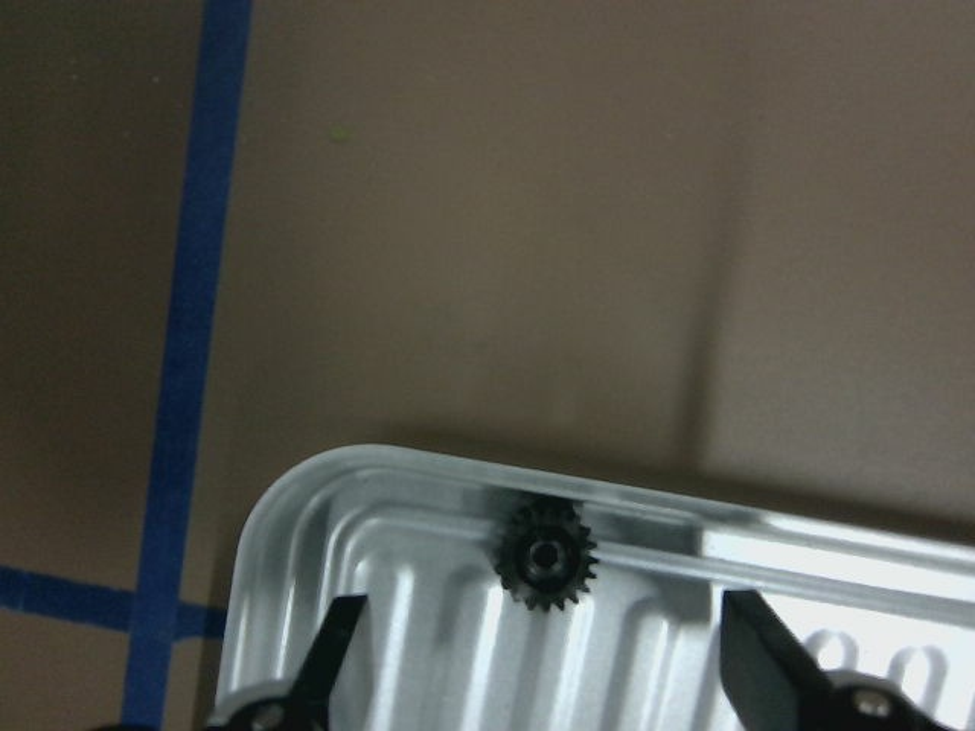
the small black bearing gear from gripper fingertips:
2.0 centimetres
